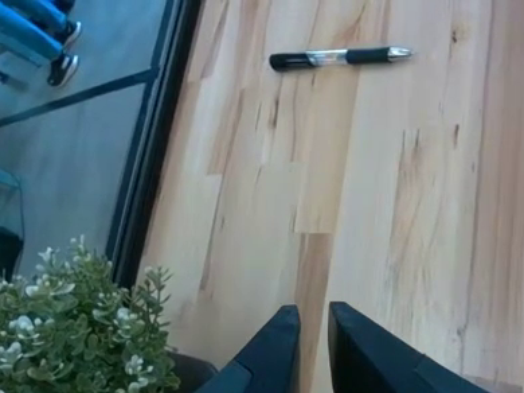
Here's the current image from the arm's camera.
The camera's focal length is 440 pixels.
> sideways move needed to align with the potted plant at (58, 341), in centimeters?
Left: 11.8 cm
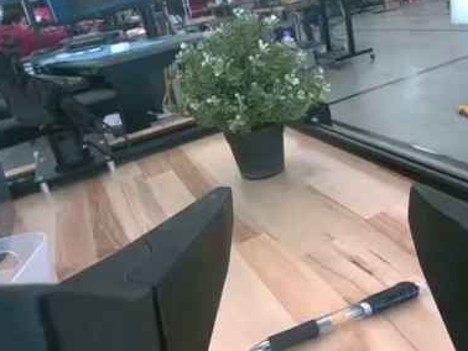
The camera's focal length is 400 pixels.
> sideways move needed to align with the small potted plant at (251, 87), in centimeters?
Left: 4.6 cm
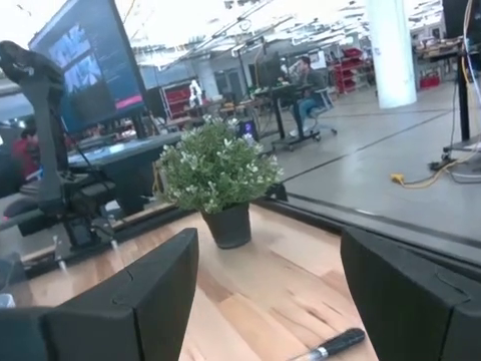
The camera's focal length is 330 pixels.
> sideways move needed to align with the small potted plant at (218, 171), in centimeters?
Left: 4.1 cm
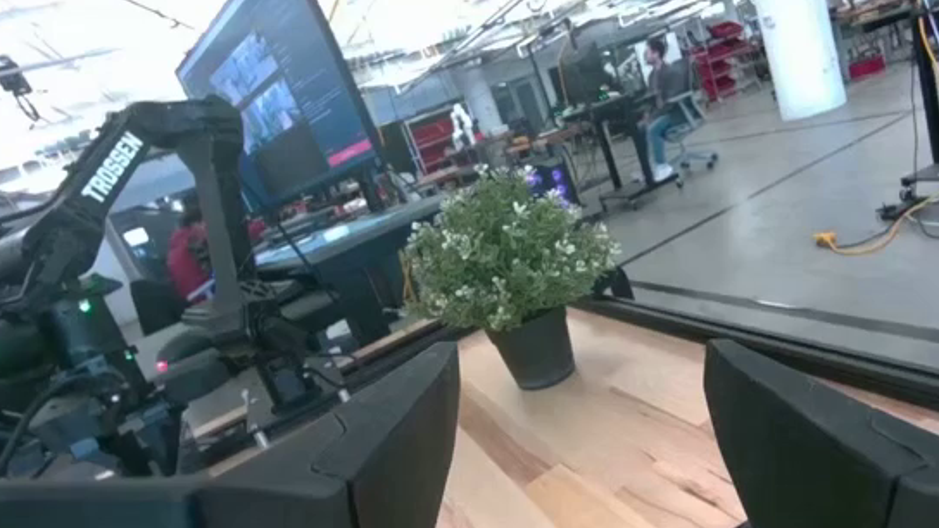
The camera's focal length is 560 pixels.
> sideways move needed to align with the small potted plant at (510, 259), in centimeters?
Left: 2.7 cm
